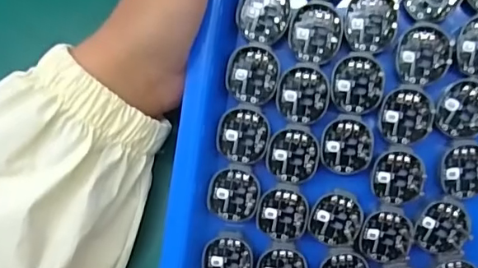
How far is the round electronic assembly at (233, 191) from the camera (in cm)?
24.6
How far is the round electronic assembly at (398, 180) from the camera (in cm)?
24.2
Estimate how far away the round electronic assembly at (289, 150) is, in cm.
24.3
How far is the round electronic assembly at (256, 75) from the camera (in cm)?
23.9
